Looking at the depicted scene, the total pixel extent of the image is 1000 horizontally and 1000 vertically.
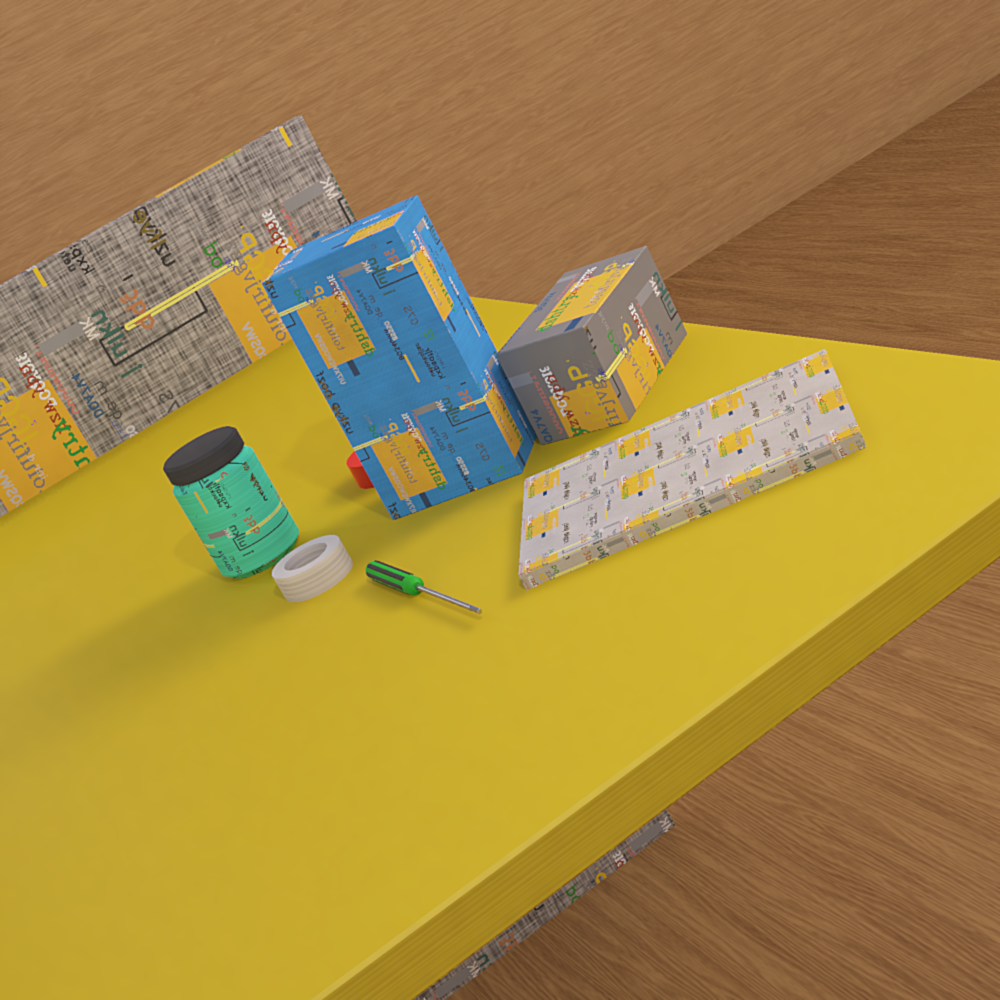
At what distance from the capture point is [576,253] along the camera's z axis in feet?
13.241

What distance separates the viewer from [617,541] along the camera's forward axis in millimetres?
967

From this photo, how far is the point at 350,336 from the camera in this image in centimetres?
112.6

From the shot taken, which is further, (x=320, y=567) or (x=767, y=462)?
(x=320, y=567)

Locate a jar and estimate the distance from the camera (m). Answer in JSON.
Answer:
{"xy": [231, 503], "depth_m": 1.193}

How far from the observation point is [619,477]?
1036mm

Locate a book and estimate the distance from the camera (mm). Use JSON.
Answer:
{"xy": [685, 467], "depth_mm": 1003}

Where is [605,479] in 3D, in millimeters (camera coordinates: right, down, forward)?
(64, -12, 1043)

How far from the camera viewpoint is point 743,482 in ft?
3.116

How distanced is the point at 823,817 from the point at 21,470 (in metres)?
0.973

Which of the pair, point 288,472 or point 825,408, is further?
point 288,472

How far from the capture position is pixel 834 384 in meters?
1.008

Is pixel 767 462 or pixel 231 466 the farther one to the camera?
pixel 231 466

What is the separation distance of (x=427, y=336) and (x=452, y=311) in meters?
0.027

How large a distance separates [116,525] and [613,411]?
1.796ft

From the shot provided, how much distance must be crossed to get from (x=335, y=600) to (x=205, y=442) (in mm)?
180

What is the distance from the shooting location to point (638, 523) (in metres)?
0.964

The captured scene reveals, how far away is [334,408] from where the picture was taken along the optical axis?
3.780 feet

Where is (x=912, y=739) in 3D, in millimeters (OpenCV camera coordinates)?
(487, 283, 2041)
